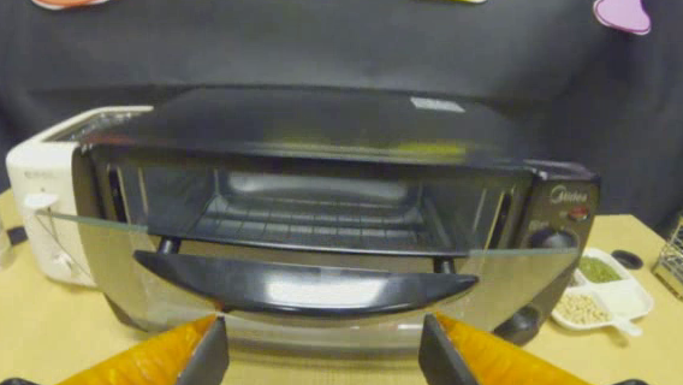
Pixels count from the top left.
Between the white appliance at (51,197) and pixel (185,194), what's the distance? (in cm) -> Around 13.2 cm.
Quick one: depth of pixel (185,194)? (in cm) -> Around 34.7 cm.
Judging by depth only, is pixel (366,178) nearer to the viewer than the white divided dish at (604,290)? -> Yes.
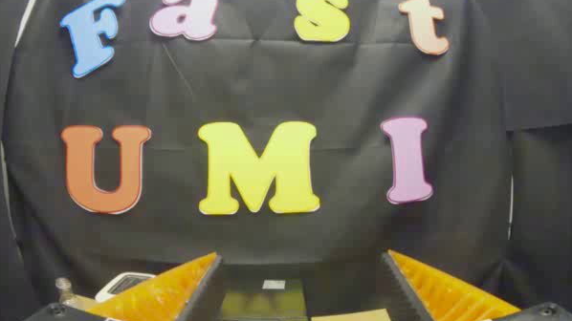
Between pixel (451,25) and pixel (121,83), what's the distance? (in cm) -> Around 117.5 cm.
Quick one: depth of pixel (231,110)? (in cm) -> Around 88.3 cm.
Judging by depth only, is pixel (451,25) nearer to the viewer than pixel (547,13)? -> No.
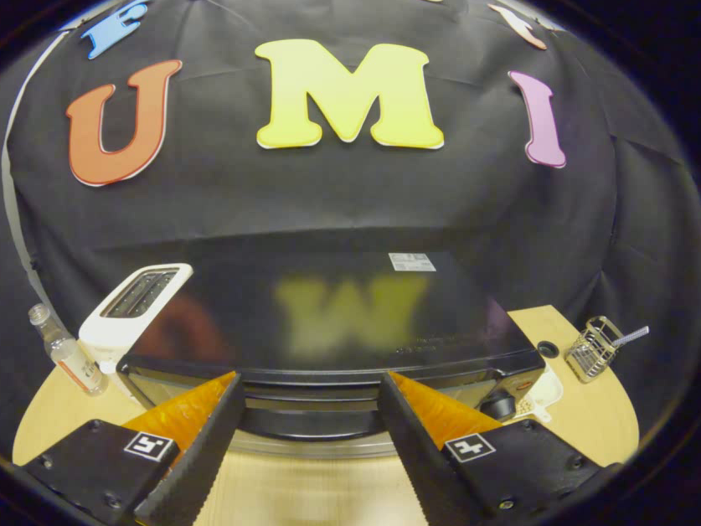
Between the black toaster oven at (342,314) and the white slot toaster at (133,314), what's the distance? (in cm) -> Around 25.1 cm.
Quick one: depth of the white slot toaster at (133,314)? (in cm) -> Around 23.7 cm.
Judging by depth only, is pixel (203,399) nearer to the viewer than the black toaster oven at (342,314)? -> Yes.
